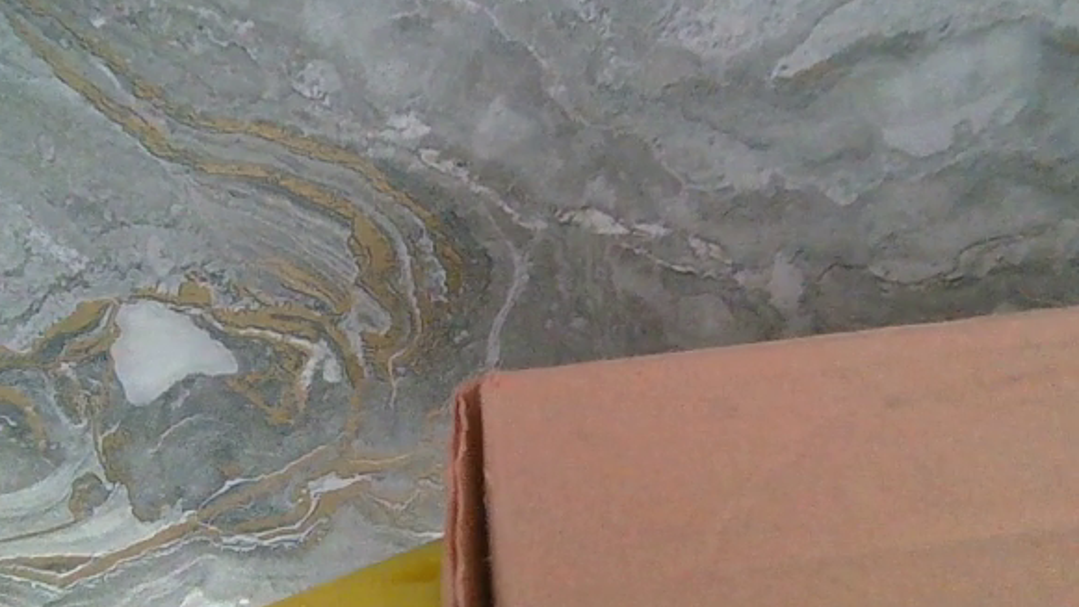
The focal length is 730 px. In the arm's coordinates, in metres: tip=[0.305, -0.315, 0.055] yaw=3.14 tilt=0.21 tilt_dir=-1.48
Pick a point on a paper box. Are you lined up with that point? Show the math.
Paper box: pixel (771, 541)
Going straight down, the gripper lands at: (508, 452)
Error right in the image ~ 0.022 m
Error up in the image ~ 0.023 m (measured parallel to the ground, though from here the point appears below the landing spot)
Image right, in the arm's axes = (cos(yaw), sin(yaw)) = (cos(3.14), sin(3.14)) = (-1.000, 0.002)
Image up, in the arm's axes = (-sin(yaw), cos(yaw)) = (-0.002, -1.000)
Move = error right * image right + error up * image up = 0.022 * (-1.000, 0.002) + 0.023 * (-0.002, -1.000) = (-0.022, -0.023) m
Goal = tip + move = (0.305, -0.315) + (-0.022, -0.023) = (0.283, -0.338) m
Length of the move = sqrt((-0.022)**2 + (-0.023)**2) = 0.032 m
Lined up (within 0.02 m)? 0.032 >= 0.02, so no
